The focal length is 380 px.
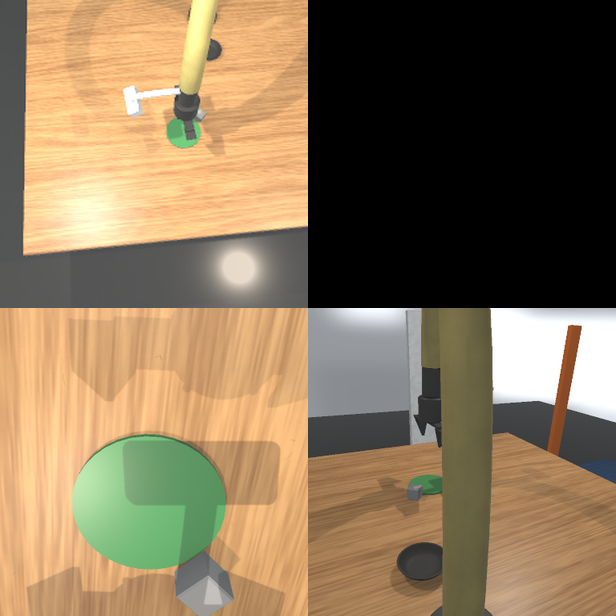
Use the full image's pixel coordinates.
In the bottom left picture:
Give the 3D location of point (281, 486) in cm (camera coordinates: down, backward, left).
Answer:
(1.6, -23.9, -8.0)

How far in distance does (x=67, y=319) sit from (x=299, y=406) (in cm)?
13.7

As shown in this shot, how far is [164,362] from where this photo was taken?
20.8 cm

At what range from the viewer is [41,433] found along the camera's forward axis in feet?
0.744

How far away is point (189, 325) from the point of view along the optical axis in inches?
7.88

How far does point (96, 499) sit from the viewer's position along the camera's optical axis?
0.240 metres

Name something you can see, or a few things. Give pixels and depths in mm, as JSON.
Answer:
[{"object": "coaster", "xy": [149, 501], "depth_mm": 240}, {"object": "block", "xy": [203, 585], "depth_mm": 239}]

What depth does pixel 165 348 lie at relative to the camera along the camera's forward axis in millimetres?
205

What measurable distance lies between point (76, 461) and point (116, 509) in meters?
0.040

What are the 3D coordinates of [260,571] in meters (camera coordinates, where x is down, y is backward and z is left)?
(0.077, -0.267, -0.074)

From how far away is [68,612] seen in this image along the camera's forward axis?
0.286m

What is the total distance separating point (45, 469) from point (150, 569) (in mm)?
98

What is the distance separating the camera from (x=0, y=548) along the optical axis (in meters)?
0.262

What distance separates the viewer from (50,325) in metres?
0.201
